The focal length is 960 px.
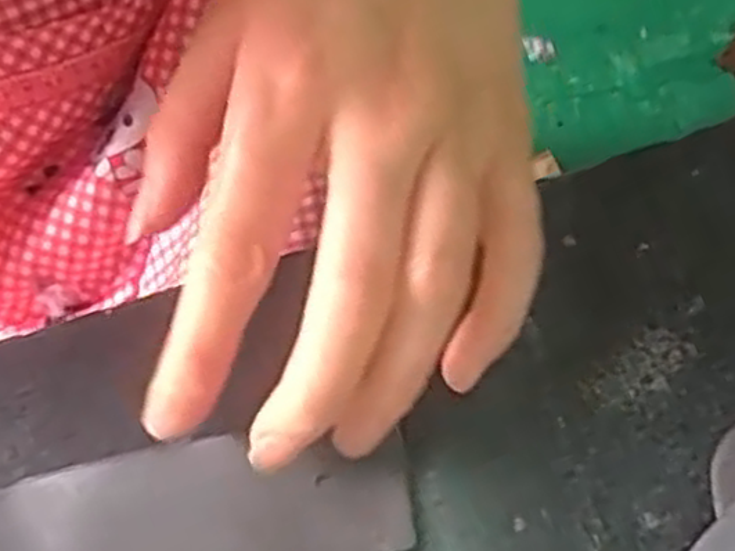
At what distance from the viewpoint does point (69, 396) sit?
262mm

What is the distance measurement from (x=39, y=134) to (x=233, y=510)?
0.202 m

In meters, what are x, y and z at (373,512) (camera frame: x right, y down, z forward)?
(0.002, 0.061, 0.244)

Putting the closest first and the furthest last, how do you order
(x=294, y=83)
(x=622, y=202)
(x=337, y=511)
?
(x=294, y=83) → (x=337, y=511) → (x=622, y=202)

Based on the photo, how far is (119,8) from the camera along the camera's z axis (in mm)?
378

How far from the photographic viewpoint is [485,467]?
24.9 centimetres

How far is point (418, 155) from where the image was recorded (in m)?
0.223

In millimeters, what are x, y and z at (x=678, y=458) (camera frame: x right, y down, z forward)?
(83, 49, 247)

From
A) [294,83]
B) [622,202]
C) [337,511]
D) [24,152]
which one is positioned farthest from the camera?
[24,152]

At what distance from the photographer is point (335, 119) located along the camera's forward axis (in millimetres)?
223

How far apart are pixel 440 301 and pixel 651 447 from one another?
0.077 m

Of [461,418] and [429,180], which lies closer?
[429,180]

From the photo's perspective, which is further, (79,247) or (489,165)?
(79,247)

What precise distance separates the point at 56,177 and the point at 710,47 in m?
0.962

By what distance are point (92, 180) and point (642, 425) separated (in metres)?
0.238

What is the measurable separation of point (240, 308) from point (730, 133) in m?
0.154

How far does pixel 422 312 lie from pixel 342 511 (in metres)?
0.062

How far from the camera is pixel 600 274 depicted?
267mm

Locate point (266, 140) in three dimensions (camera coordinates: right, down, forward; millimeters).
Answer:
(-23, -30, 223)

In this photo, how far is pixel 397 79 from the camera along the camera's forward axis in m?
0.227

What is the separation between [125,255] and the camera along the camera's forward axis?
402 mm

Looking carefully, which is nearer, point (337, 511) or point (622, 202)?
point (337, 511)

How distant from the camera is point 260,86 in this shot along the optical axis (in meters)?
0.224
